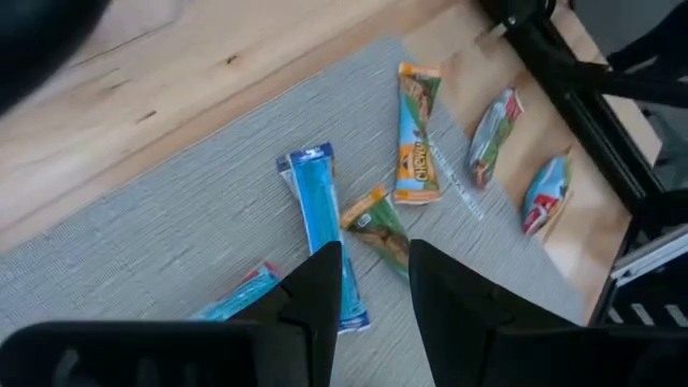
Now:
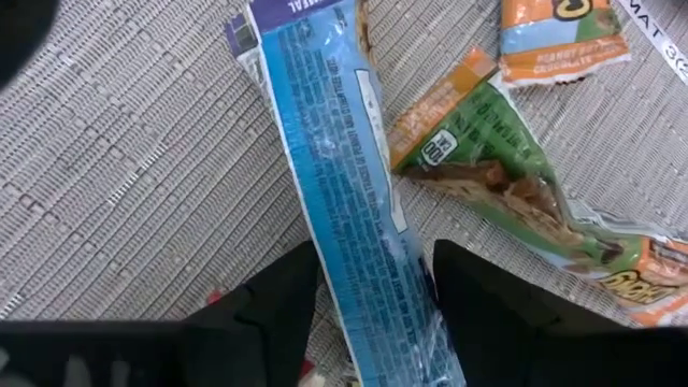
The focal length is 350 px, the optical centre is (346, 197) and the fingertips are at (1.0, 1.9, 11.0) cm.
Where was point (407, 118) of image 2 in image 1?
[353, 206]
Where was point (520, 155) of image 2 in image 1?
[394, 227]
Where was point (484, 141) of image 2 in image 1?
[381, 219]
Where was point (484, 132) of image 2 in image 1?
[381, 216]
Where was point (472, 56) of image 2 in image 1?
[380, 188]
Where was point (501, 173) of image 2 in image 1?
[386, 232]
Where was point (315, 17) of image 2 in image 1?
[314, 162]
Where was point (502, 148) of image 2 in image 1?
[387, 223]
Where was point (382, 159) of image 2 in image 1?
[337, 224]
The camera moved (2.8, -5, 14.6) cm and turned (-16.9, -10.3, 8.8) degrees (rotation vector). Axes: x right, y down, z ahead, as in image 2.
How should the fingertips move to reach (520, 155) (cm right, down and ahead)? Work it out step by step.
Same point in image 1: (394, 227)
Lens distortion: small
Without the rotation = (394, 227) rotated by (16.9, 10.3, -8.8) degrees = (459, 108)
Parallax in x = 459 - 520 = -61 px
Pixels from centre = 459 - 346 = 113 px
Depth = (focal length × move right - pixels from centre × move ahead) / parallax = (350 × 2.8 - 113 × 14.6) / (-61) = (980 - 1649.8) / (-61) = -669.8 / (-61) = 11.0 cm
Right of the camera = (x - centre x) × depth / focal length = (520 - 346) × 11.0 / 350 = 5.5 cm
Down from the camera = (y - centre y) × depth / focal length = (155 - 197) × 11.0 / 350 = -1.3 cm
Offset = (right, down, depth) - fingertips = (5.5, -1.3, 11.0) - (1.0, 1.9, 11.0) = (4.5, -3.2, 0.0) cm
Between the fingers? no
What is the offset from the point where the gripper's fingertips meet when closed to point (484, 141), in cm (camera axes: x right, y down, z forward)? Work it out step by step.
Same point in image 1: (381, 219)
Lens distortion: small
Without the rotation = (381, 219) rotated by (16.9, 10.3, -8.8) degrees = (444, 102)
Parallax in x = 444 - 484 = -40 px
Pixels from centre = 444 - 346 = 98 px
Depth = (focal length × move right - pixels from centre × move ahead) / parallax = (350 × 2.8 - 98 × 14.6) / (-40) = (980 - 1430.8) / (-40) = -450.8 / (-40) = 11.3 cm
Right of the camera = (x - centre x) × depth / focal length = (484 - 346) × 11.3 / 350 = 4.5 cm
Down from the camera = (y - centre y) × depth / focal length = (141 - 197) × 11.3 / 350 = -1.8 cm
Offset = (right, down, depth) - fingertips = (4.5, -1.8, 11.3) - (1.0, 1.9, 11.0) = (3.5, -3.7, 0.3) cm
Between the fingers? no
